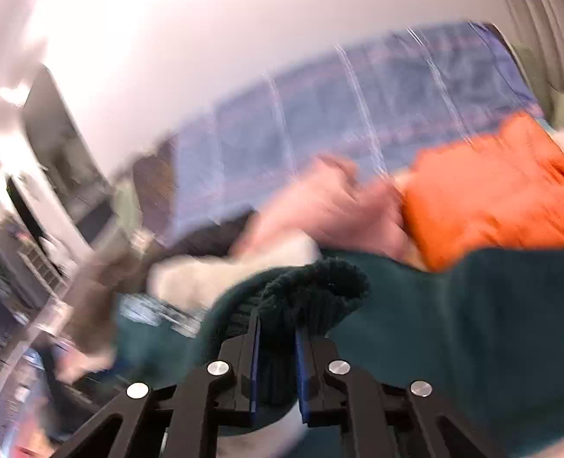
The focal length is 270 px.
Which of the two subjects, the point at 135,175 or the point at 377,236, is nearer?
the point at 377,236

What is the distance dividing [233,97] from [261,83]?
0.139m

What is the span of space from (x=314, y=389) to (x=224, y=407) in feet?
0.088

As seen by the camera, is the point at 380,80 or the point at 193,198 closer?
the point at 380,80

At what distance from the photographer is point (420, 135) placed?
77.2cm

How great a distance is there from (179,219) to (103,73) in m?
1.118

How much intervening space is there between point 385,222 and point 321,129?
0.686 metres

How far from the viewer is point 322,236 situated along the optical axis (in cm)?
31.8

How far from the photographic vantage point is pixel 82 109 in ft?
4.290

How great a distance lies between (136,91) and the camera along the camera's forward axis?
1.191 m

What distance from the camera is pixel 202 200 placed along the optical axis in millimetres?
1078

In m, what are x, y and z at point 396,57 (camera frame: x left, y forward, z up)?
(-0.418, 0.773, 0.644)

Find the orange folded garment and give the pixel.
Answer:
[505,197]

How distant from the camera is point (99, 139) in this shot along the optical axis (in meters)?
1.421

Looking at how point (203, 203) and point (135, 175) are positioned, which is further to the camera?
point (135, 175)

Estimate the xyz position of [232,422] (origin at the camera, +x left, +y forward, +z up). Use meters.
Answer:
(0.015, 0.062, -0.056)

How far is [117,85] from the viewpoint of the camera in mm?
1180

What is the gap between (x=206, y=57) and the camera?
1035 millimetres
